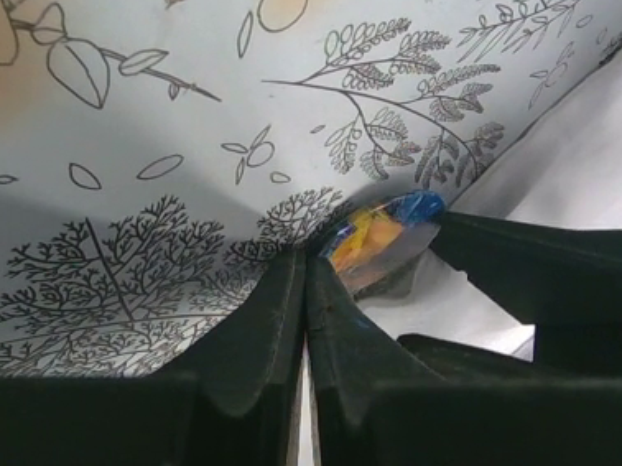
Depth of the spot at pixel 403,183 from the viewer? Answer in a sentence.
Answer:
From the viewpoint of this photo, the spot at pixel 403,183 is 15.9 centimetres away.
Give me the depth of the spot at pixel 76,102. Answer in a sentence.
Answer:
The spot at pixel 76,102 lies at roughly 7.7 centimetres from the camera.
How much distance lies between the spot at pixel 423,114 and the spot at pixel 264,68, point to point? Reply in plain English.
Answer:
Straight-line distance, the spot at pixel 423,114 to the spot at pixel 264,68: 5.3 centimetres.
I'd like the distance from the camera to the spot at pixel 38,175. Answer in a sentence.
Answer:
From the lens, the spot at pixel 38,175 is about 8.2 centimetres away.
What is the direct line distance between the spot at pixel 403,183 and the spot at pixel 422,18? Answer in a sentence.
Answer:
The distance from the spot at pixel 403,183 to the spot at pixel 422,18 is 5.6 centimetres.
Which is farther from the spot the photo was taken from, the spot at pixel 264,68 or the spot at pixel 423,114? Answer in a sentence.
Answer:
Of the spot at pixel 264,68 and the spot at pixel 423,114, the one sitting further away is the spot at pixel 423,114.
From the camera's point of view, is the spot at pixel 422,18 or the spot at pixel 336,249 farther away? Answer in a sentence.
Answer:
Depth comparison of the spot at pixel 336,249 and the spot at pixel 422,18: the farther is the spot at pixel 336,249.
